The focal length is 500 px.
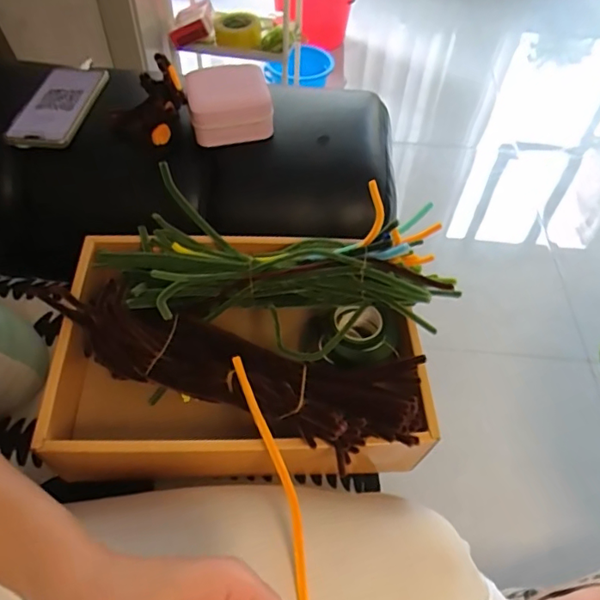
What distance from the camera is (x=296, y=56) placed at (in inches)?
54.24

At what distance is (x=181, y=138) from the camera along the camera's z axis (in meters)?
0.596

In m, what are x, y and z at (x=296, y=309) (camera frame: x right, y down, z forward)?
(-0.004, 0.011, 0.555)

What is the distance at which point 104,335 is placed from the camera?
1.534ft

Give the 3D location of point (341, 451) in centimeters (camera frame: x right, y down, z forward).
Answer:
(3.4, 12.5, 41.5)

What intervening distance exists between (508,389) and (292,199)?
25.11 inches

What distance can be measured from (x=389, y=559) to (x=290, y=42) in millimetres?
1172

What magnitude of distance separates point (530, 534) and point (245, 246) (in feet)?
2.302

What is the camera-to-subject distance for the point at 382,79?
2.584 metres

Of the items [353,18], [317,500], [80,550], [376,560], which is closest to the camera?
[80,550]

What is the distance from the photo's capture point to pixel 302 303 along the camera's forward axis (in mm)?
517

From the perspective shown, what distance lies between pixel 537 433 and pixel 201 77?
841mm

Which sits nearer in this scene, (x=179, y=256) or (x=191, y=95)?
(x=179, y=256)

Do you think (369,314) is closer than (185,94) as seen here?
Yes

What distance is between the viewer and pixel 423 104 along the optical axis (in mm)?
2684

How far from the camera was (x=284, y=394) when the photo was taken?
1.424 feet

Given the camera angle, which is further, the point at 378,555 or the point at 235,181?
the point at 235,181

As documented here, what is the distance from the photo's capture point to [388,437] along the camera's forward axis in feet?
1.332

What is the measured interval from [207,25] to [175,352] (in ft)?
3.129

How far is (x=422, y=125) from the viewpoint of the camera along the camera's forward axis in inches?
106.39

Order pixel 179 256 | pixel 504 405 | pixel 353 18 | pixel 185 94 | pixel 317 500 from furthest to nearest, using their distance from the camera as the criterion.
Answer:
1. pixel 353 18
2. pixel 504 405
3. pixel 185 94
4. pixel 179 256
5. pixel 317 500

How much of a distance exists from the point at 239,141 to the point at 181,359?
0.285 meters

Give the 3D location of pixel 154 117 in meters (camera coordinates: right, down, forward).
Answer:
(-0.167, -0.210, 0.577)
